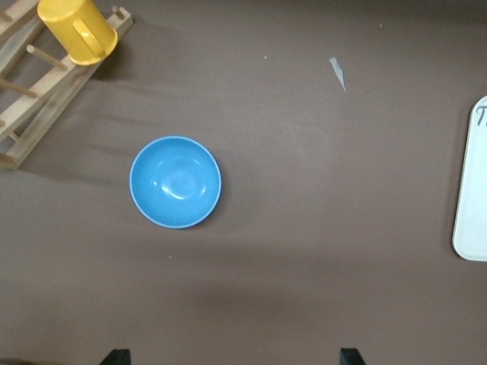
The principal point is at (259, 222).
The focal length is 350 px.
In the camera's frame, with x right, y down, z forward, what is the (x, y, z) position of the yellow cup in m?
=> -0.228, -0.248, 0.433
